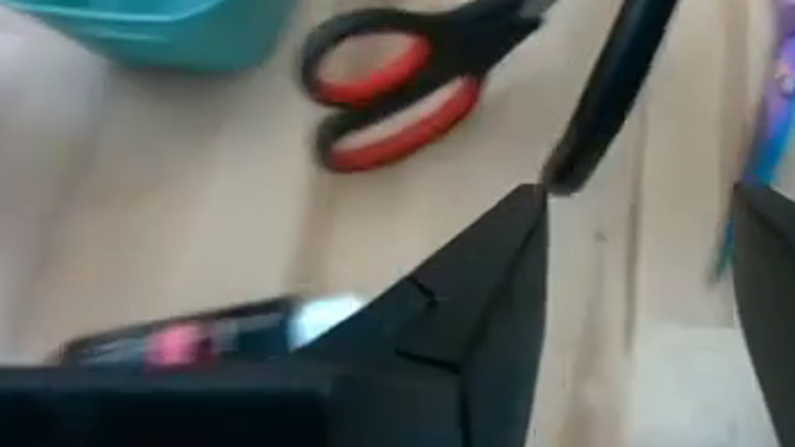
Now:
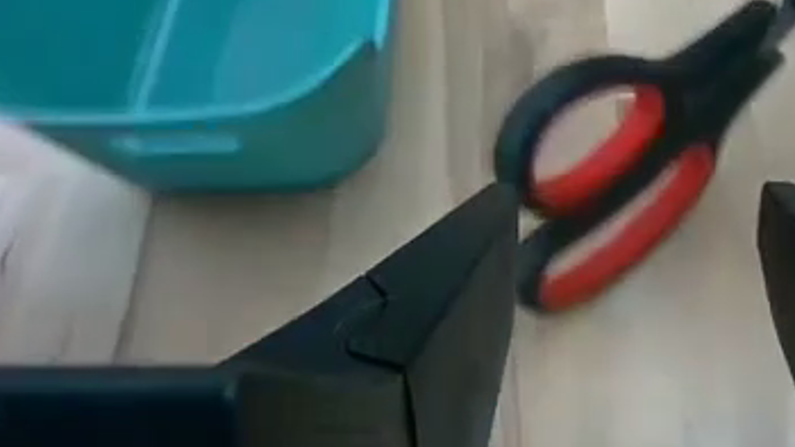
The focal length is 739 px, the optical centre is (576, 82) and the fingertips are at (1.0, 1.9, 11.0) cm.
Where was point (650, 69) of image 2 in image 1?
[416, 21]
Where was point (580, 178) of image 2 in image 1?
[360, 86]
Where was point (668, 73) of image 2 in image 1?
[432, 26]
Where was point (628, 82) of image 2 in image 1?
[401, 31]
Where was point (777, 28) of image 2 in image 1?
[536, 1]
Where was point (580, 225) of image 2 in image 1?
[364, 118]
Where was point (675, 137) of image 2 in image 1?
[444, 71]
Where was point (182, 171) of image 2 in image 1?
[131, 49]
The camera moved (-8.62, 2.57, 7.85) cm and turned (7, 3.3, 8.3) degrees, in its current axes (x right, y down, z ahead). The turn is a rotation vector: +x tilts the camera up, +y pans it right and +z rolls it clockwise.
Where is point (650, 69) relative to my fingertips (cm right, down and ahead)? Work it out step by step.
Same point in image 1: (416, 21)
Lens distortion: small
Without the rotation = (416, 21) rotated by (-7, -3.3, -8.3) degrees = (370, 138)
Parallax in x = 370 − 650 = -280 px
Pixels from centre = 370 − 576 = -206 px
Depth = (focal length × move right − pixels from centre × move ahead) ÷ parallax = (739 × (-8.62) − (-206) × 7.85) ÷ (-280) = (-6370.18 − (-1617.1)) ÷ (-280) = -4753.08 ÷ (-280) = 17.0 cm
Right of the camera = (x − centre x) × depth ÷ focal length = (650 − 576) × 17.0 ÷ 739 = 1.7 cm
Down from the camera = (y − centre y) × depth ÷ focal length = (69 − 82) × 17.0 ÷ 739 = -0.3 cm
From the fingertips = (right, down, depth) − fingertips = (1.7, -0.3, 17.0) − (1.0, 1.9, 11.0) = (0.7, -2.2, 6.0) cm
Between the fingers? no
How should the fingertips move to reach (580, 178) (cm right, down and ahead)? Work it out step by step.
Same point in image 1: (360, 86)
Lens distortion: small
Without the rotation = (360, 86) rotated by (-7, -3.3, -8.3) degrees = (320, 213)
Parallax in x = 320 − 580 = -260 px
Pixels from centre = 320 − 576 = -256 px
Depth = (focal length × move right − pixels from centre × move ahead) ÷ parallax = (739 × (-8.62) − (-256) × 7.85) ÷ (-260) = (-6370.18 − (-2009.6)) ÷ (-260) = -4360.58 ÷ (-260) = 16.8 cm
Right of the camera = (x − centre x) × depth ÷ focal length = (580 − 576) × 16.8 ÷ 739 = 0.1 cm
Down from the camera = (y − centre y) × depth ÷ focal length = (178 − 82) × 16.8 ÷ 739 = 2.2 cm
From the fingertips = (right, down, depth) − fingertips = (0.1, 2.2, 16.8) − (1.0, 1.9, 11.0) = (-0.9, 0.3, 5.8) cm
Between the fingers? no
